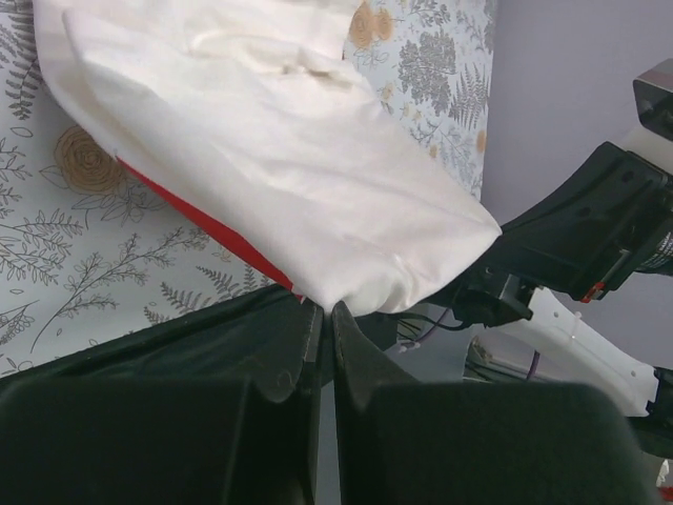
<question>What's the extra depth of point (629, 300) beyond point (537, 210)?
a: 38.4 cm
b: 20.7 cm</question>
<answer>a</answer>
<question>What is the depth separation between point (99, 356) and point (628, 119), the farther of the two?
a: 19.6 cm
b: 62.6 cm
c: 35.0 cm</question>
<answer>c</answer>
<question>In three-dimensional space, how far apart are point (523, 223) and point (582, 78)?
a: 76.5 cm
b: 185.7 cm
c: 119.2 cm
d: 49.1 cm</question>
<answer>d</answer>
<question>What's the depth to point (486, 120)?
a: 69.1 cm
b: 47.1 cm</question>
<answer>a</answer>
